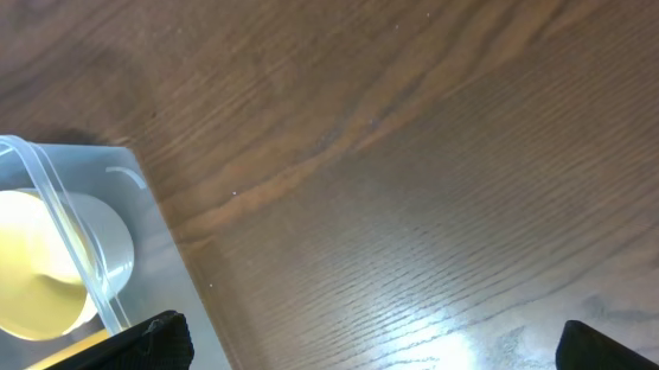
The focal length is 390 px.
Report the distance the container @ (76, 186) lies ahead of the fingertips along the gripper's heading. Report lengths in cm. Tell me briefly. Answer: Around 16.4 centimeters to go.
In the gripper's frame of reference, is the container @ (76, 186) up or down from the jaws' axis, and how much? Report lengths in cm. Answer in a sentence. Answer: You'd move 2.2 centimeters down.
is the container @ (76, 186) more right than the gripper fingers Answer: no
